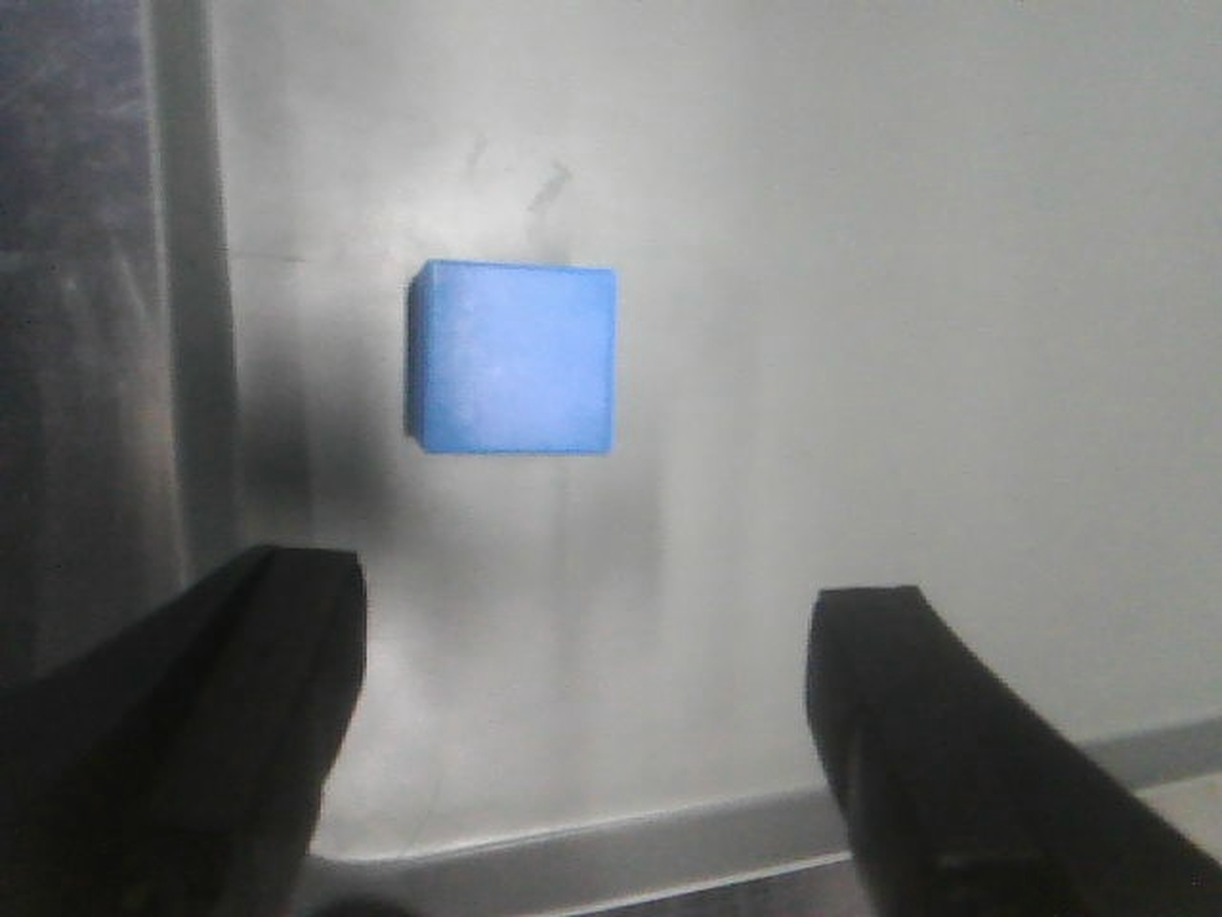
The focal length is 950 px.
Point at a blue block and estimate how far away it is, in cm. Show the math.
Pixel: (512, 356)
Opposite edges: (508, 454), (514, 264)
Size in the image = sqrt((514 - 508)**2 + (454 - 264)**2) = 190 px
Physical size ~ 3.3 cm
Depth = focal length * physical size / size in the image = 950 * 3.3 / 190 = 16.5 cm
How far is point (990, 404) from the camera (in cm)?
25.0
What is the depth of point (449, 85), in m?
0.198
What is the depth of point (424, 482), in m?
0.205
